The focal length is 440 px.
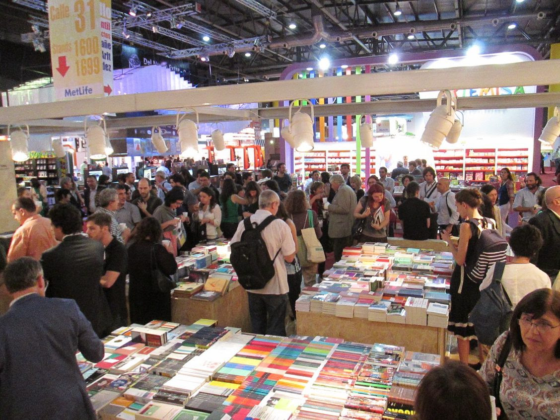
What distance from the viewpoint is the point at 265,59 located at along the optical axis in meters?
19.0

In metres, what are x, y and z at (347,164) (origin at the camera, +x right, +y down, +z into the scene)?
(1.28, -0.87, 8.45)

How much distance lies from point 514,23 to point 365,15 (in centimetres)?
442

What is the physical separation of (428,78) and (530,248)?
135 centimetres

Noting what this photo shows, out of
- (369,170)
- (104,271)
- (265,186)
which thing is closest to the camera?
(104,271)

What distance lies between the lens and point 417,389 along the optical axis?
4.83 ft

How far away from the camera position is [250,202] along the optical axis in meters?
5.79

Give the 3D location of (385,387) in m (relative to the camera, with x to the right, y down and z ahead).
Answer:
(0.57, 0.96, 2.40)

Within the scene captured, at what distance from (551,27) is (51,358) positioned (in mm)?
15822

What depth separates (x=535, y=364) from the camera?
1970 millimetres

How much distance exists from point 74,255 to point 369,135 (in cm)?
323

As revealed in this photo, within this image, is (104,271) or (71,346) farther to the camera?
(104,271)

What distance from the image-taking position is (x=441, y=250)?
5.65 metres

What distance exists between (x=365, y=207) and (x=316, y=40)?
25.0 feet

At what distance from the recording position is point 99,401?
7.92 feet

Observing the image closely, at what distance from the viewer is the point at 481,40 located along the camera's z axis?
1547 cm

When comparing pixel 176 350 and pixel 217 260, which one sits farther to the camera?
pixel 217 260

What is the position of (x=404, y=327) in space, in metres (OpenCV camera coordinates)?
(0.94, 0.89, 3.36)

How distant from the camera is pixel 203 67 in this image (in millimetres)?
19719

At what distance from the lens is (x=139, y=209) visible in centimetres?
572

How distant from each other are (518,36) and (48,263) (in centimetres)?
1705

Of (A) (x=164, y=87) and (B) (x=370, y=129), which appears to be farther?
(A) (x=164, y=87)

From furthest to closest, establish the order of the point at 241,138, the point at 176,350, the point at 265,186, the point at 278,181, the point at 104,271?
the point at 241,138 > the point at 278,181 > the point at 265,186 > the point at 104,271 > the point at 176,350
